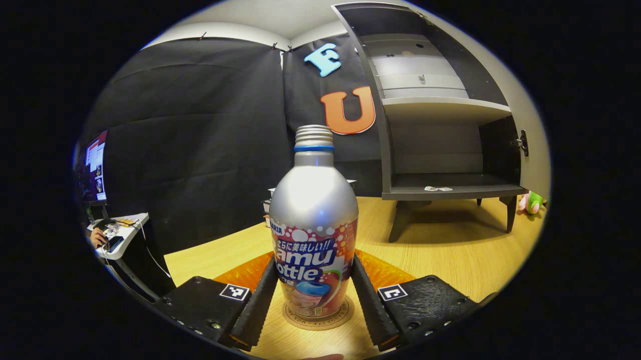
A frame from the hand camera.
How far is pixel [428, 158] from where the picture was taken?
41.6 centimeters.
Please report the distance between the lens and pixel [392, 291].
6.3 centimeters.
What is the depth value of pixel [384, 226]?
39.8 centimeters.
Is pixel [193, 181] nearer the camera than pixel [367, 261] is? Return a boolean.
False
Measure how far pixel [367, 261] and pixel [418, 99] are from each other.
29.3 centimeters.
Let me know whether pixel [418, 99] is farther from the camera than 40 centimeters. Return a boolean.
False
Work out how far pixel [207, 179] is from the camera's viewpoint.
63.5 centimeters.
